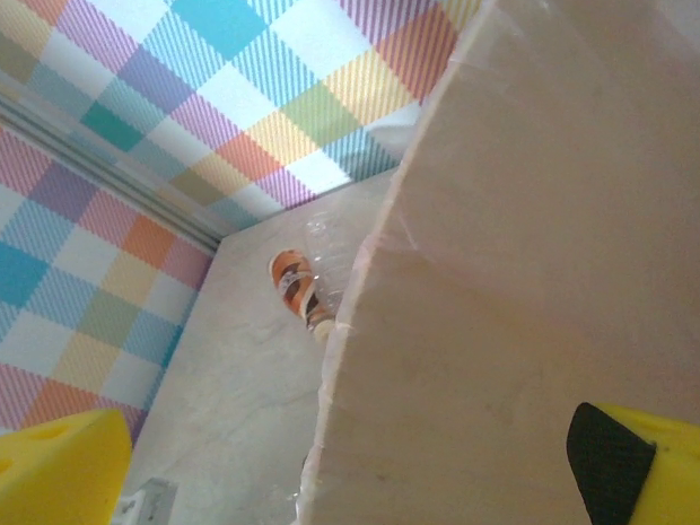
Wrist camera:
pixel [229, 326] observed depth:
74 cm
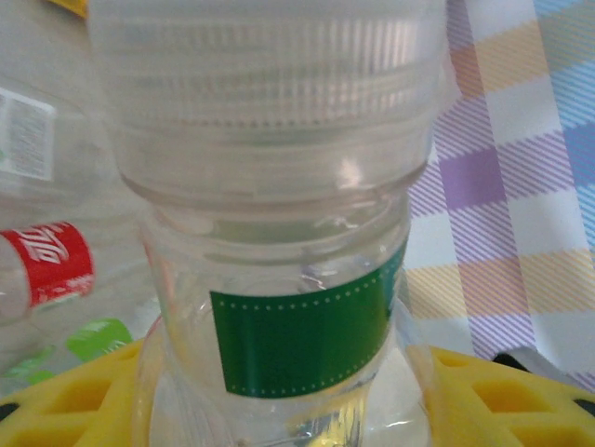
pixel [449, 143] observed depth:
61 cm
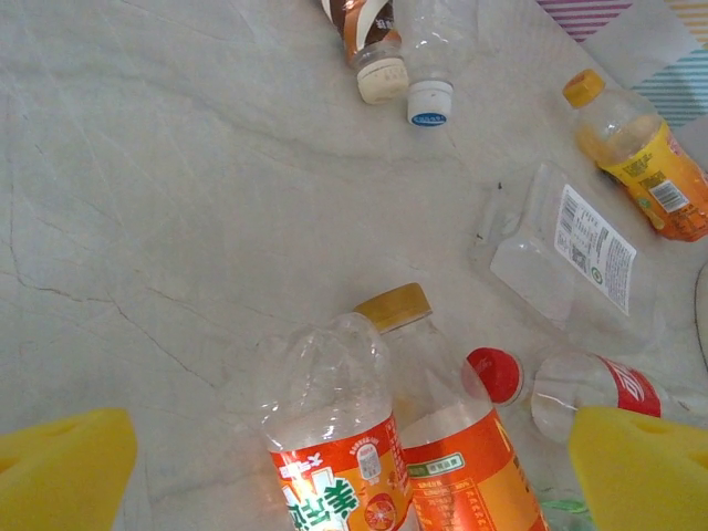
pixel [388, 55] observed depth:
27 cm
